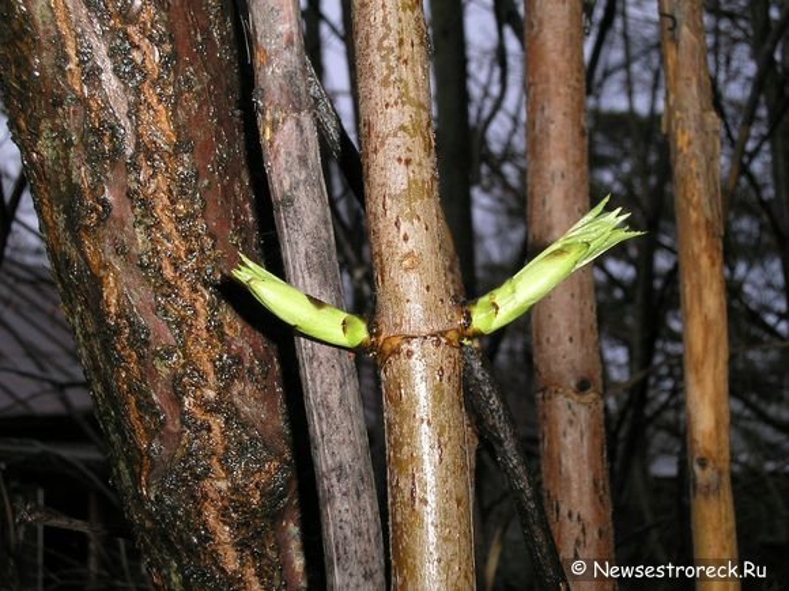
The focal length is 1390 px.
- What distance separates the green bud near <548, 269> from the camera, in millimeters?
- 265 mm
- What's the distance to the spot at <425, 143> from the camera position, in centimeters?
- 27.1 cm
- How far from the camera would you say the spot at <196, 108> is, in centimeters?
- 34.2 cm
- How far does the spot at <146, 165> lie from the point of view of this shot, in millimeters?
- 335 mm
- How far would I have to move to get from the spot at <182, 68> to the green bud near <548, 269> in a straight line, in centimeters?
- 12.2 cm
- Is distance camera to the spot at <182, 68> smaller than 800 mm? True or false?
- true
